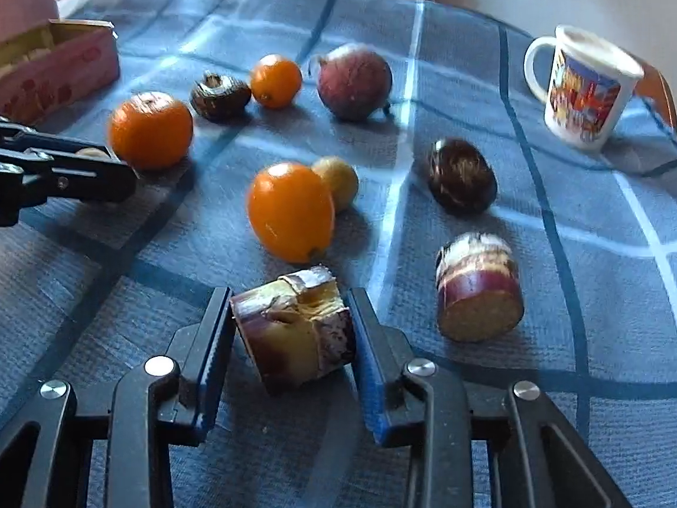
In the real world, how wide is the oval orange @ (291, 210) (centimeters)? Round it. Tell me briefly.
roughly 3 cm
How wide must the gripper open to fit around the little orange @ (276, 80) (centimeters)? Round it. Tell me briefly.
About 4 cm, judging by the image.
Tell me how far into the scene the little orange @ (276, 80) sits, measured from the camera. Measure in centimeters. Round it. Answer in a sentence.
It's 23 cm away.
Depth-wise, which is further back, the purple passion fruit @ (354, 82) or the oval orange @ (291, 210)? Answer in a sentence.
The purple passion fruit is deeper.
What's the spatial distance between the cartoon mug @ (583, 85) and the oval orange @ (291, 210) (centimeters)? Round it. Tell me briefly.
Straight line: 29 cm.
